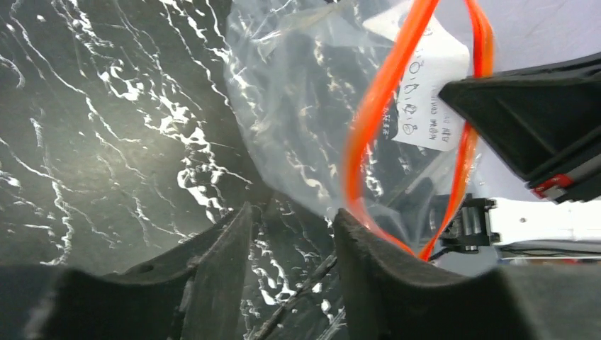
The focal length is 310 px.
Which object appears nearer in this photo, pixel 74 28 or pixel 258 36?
pixel 74 28

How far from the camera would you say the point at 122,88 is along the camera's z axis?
0.327m

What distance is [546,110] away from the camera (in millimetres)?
172

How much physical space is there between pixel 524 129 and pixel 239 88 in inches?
12.52

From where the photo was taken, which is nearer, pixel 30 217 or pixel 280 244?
pixel 30 217

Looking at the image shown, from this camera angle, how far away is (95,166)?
305 millimetres

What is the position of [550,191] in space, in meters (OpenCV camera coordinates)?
(0.148, 0.011, 0.175)

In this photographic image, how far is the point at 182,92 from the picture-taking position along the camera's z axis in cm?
36.2

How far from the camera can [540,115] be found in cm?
17.4

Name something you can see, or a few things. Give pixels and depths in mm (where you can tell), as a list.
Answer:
- glossy table (106, 142): 313 mm
- zip-top bag (298, 106)

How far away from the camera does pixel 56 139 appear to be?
0.953ft

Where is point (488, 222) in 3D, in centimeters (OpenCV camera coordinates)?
(26.5, 6.7, 41.5)

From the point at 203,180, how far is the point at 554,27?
60.1cm

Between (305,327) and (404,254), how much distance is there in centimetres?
37.8

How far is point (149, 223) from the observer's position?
1.067 ft

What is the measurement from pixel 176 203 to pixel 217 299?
0.836 ft

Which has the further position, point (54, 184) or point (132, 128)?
point (132, 128)

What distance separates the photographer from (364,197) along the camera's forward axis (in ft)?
1.634
